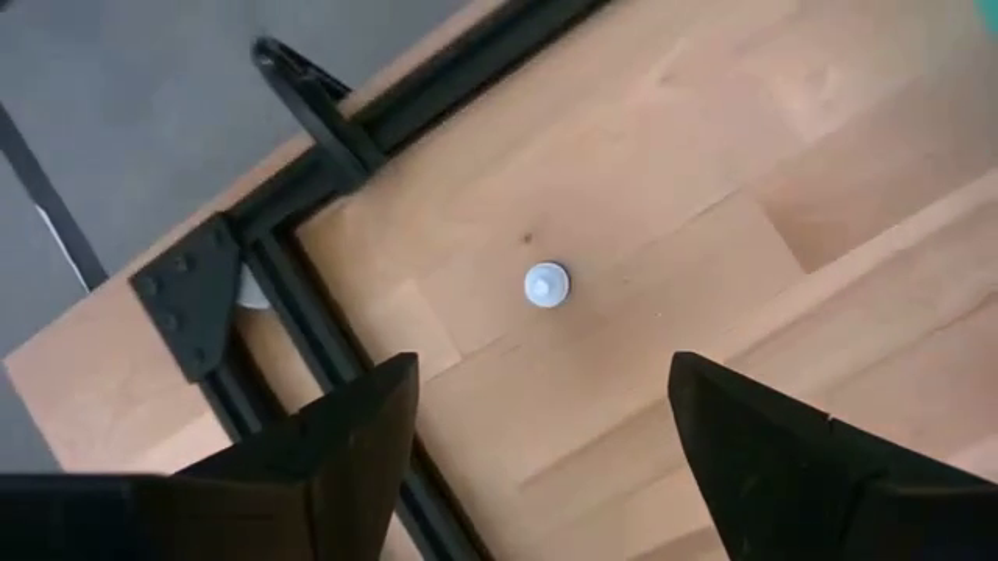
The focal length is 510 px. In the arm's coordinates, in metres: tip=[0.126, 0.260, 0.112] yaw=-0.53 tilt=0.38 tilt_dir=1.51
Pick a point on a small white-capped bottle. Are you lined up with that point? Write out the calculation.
Small white-capped bottle: at (545, 285)
Spot straight below the gripper: (574, 322)
Error right in the picture: about -0.012 m
Error up in the picture: about 0.017 m
Picture right, in the arm's axes = (cos(yaw), sin(yaw)) = (cos(-0.53), sin(-0.53)) = (0.863, -0.506)
Picture up, in the arm's axes = (-sin(yaw), cos(yaw)) = (0.506, 0.863)
Move = error right * picture right + error up * picture up = -0.012 * (0.863, -0.506) + 0.017 * (0.506, 0.863) = (-0.002, 0.021) m
Goal = tip + move = (0.126, 0.260) + (-0.002, 0.021) = (0.124, 0.281) m
Distance to move = sqrt((-0.002)^2 + 0.021^2) = 0.021 m
Lined up (within 0.02 m)? 0.021 >= 0.02, so no
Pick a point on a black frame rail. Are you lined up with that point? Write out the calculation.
Black frame rail: at (312, 328)
Spot straight below the gripper: (574, 322)
Error right in the picture: about -0.121 m
Error up in the picture: about -0.003 m
Picture right, in the arm's axes = (cos(yaw), sin(yaw)) = (cos(-0.53), sin(-0.53)) = (0.863, -0.506)
Picture up, in the arm's axes = (-sin(yaw), cos(yaw)) = (0.506, 0.863)
Move = error right * picture right + error up * picture up = -0.121 * (0.863, -0.506) + (-0.003) * (0.506, 0.863) = (-0.106, 0.059) m
Goal = tip + move = (0.126, 0.260) + (-0.106, 0.059) = (0.020, 0.319) m
Distance to move = sqrt((-0.106)^2 + 0.059^2) = 0.121 m
Lined up (within 0.02 m)? 0.121 >= 0.02, so no
